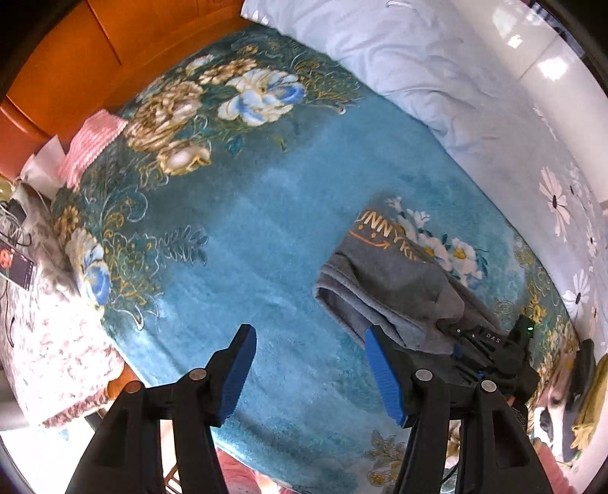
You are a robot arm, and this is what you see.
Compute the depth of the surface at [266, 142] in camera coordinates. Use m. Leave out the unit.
0.385
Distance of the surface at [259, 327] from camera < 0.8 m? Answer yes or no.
Yes.
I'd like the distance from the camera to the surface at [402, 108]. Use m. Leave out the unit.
0.415
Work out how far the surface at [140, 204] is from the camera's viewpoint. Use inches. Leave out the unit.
13.7
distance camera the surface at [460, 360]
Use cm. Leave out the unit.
28.5
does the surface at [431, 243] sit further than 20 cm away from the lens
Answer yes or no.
Yes.
